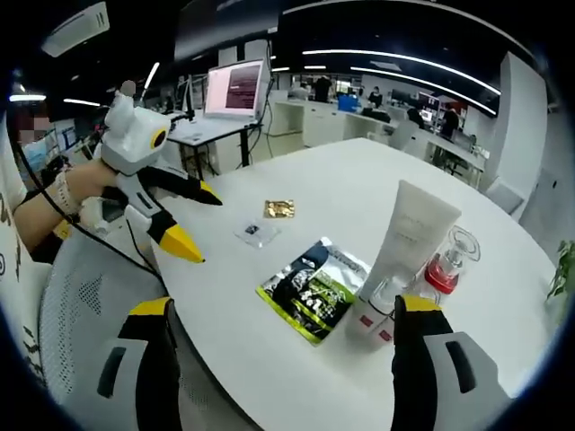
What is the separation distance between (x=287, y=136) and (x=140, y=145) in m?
3.77

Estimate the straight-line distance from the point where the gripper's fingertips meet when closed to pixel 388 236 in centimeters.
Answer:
9.8

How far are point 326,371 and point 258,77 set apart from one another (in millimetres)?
754

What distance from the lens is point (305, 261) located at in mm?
302

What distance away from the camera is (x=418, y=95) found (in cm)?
312.5

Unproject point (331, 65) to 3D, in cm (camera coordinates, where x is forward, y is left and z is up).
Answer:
(392.7, -131.2, 415.3)

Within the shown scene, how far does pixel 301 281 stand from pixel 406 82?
551.4 cm

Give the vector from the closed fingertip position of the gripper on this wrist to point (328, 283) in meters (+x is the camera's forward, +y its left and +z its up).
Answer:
(0.141, -0.055, -0.046)

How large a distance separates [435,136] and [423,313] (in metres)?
3.28

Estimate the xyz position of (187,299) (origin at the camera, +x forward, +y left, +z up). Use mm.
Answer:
(237, 144, -124)

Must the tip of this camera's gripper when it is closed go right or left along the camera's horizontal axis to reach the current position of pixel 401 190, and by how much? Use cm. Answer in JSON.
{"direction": "right", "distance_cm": 8.5}

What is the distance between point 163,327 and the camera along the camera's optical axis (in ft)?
0.21

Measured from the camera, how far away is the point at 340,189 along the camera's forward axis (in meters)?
0.50

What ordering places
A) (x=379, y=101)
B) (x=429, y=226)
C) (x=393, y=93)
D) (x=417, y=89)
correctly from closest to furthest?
(x=429, y=226)
(x=417, y=89)
(x=393, y=93)
(x=379, y=101)

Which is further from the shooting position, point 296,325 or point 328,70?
point 328,70

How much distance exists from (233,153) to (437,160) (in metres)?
3.04

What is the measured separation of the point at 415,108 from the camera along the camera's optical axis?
10.896ft

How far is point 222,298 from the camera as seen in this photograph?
245 millimetres

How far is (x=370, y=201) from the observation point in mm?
456

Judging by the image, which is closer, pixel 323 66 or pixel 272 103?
pixel 272 103

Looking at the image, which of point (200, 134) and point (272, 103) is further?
point (272, 103)

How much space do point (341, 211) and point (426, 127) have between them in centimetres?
471.6

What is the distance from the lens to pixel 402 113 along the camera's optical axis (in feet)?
7.99

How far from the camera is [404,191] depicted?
13.3 cm

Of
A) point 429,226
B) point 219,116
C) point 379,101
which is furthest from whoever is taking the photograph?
point 379,101

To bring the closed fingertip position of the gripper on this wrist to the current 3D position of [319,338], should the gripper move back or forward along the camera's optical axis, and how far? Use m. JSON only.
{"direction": "forward", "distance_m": 0.071}

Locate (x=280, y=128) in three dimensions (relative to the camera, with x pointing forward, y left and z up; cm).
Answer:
(353.6, 7.4, 175.1)
